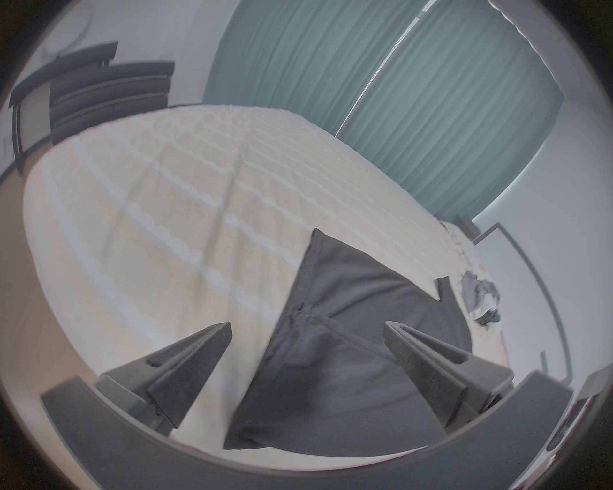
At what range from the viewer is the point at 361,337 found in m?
0.181

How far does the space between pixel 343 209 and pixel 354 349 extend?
28.7 centimetres

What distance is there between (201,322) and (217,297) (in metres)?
0.027

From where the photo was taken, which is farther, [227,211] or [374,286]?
[374,286]

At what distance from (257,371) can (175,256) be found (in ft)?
0.436

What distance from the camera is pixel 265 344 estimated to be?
0.138 metres

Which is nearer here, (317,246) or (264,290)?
(264,290)

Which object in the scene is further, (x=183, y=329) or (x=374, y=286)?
(x=374, y=286)

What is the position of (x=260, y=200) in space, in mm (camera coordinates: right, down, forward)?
(-72, -71, 251)

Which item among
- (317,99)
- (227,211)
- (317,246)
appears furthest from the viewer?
(317,99)

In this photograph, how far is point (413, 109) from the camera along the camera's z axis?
102.7 cm

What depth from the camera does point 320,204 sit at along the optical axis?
330 millimetres

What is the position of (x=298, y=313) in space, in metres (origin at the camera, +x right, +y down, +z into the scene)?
(-0.009, 0.072, 0.167)

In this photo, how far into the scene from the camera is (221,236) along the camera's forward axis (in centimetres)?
18.0

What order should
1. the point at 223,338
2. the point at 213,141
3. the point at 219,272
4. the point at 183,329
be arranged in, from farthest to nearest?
the point at 213,141
the point at 219,272
the point at 183,329
the point at 223,338

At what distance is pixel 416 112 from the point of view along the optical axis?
103.6 cm

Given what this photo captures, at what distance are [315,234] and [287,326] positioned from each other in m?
0.145

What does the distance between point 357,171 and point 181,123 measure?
66.6 centimetres

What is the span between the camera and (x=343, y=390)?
0.433 ft

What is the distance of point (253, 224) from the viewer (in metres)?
0.215

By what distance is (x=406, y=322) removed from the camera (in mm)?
244

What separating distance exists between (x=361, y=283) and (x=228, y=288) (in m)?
0.186

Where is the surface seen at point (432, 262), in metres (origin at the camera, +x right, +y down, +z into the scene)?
(0.446, 0.062, 0.499)
